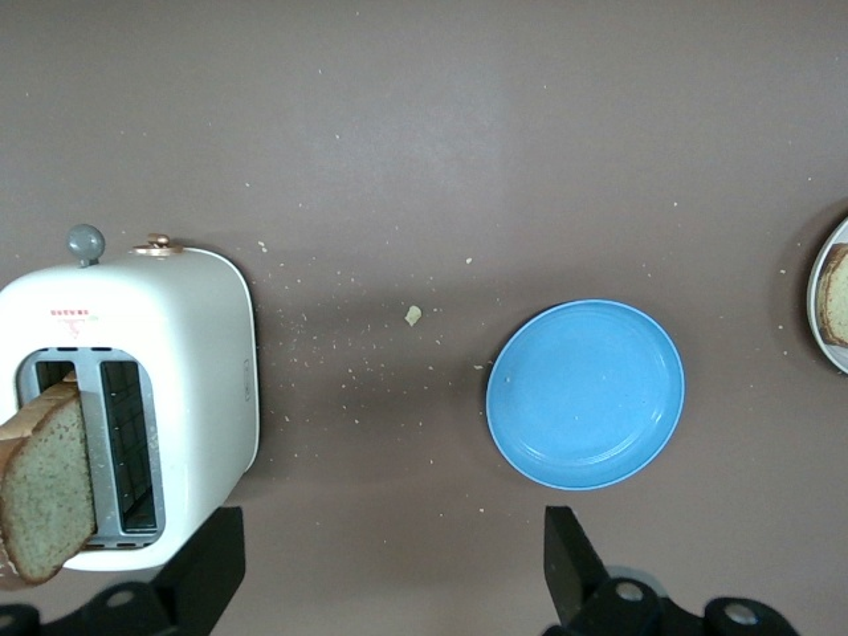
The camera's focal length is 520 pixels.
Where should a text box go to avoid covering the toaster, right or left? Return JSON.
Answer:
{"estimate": "right"}
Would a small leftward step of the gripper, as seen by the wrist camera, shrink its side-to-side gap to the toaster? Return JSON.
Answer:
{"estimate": "yes"}
